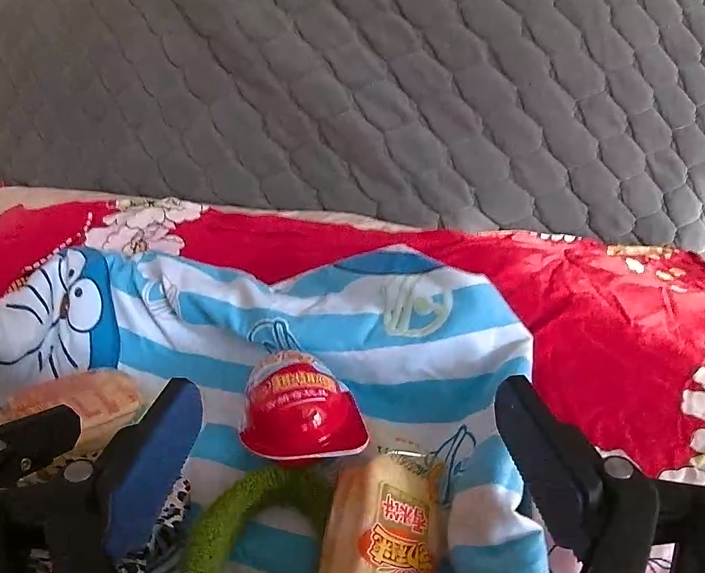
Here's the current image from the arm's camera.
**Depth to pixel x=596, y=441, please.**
Roughly 7.3 inches.

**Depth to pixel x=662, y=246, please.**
Roughly 16.0 inches.

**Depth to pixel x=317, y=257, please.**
Roughly 12.7 inches.

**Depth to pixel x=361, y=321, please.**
Roughly 8.3 inches.

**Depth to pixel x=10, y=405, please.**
Roughly 5.7 inches.

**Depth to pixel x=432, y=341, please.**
Roughly 7.7 inches.

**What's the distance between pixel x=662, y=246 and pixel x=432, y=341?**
Best guess: 15.8 inches.

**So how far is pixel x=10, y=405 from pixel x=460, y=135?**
My estimate is 16.6 inches.

